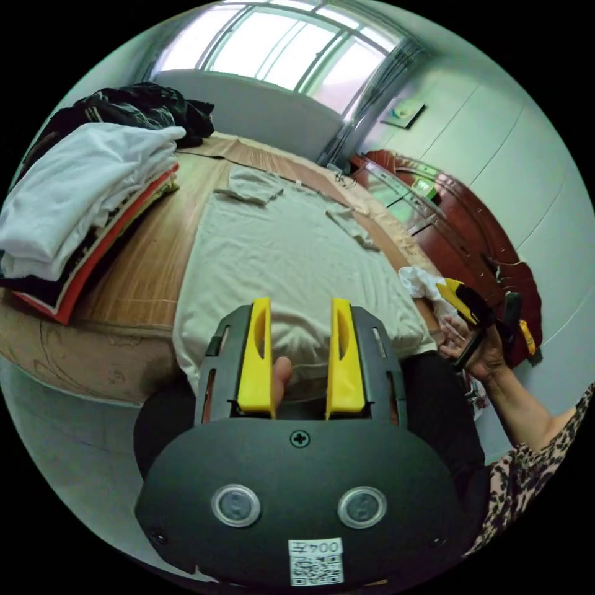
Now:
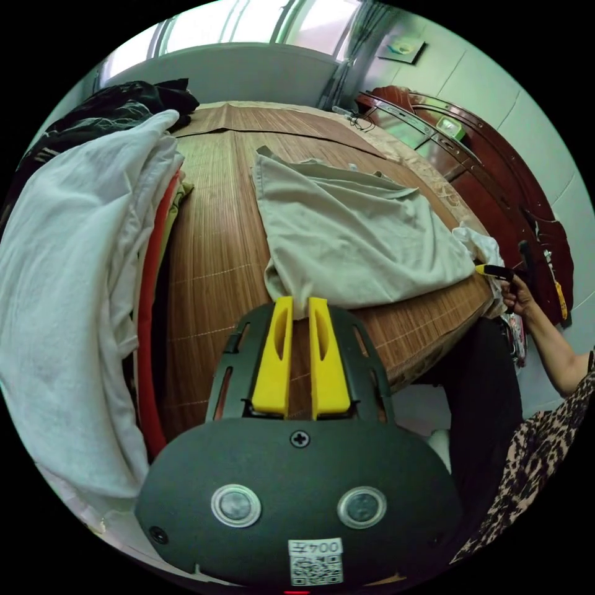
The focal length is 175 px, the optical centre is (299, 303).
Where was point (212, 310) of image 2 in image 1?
[151, 252]
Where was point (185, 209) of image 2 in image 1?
[166, 199]
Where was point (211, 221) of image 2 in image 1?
[179, 209]
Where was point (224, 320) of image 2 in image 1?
[154, 259]
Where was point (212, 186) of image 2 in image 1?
[191, 192]
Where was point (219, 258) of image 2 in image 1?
[172, 228]
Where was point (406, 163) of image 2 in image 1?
[374, 217]
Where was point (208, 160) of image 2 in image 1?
[198, 176]
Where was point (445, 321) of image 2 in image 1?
hidden
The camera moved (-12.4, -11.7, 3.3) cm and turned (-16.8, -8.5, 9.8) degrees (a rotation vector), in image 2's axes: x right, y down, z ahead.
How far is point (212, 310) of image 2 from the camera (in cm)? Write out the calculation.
Same point in image 1: (151, 252)
Lens distortion: too large to triangulate
Estimated depth ~ 19.5 cm
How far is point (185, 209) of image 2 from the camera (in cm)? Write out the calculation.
Same point in image 1: (166, 199)
Lens distortion: too large to triangulate
Estimated depth ~ 24.5 cm
